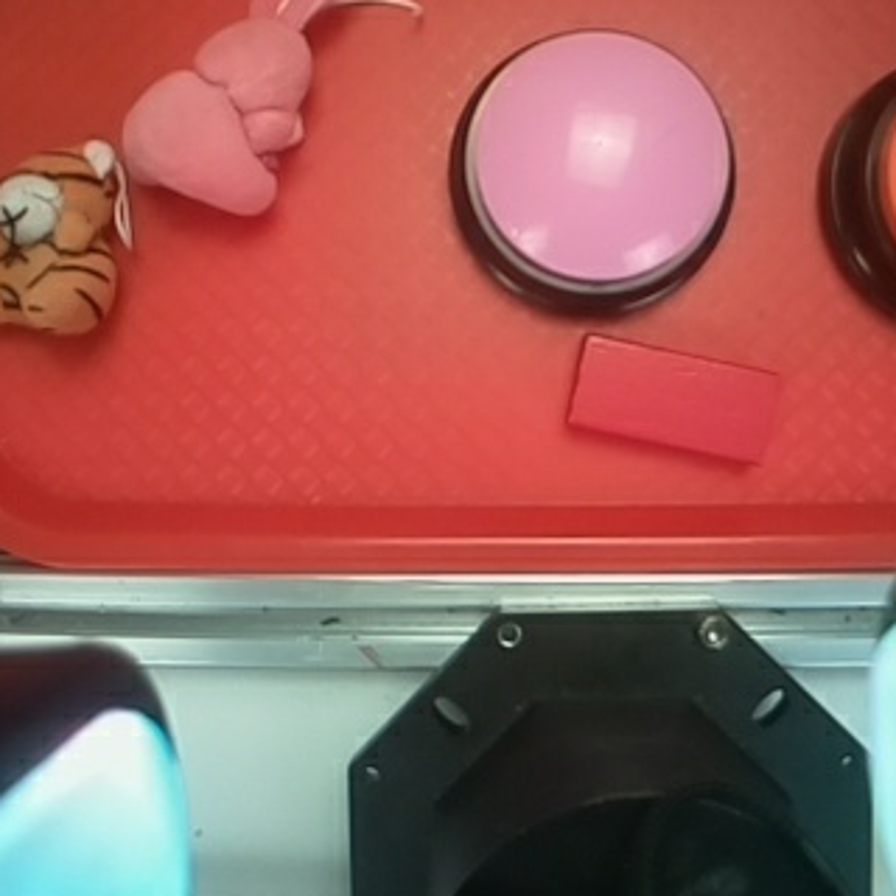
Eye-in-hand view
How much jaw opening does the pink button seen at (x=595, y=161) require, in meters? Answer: About 0.077 m
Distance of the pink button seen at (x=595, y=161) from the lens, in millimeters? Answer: About 262 mm
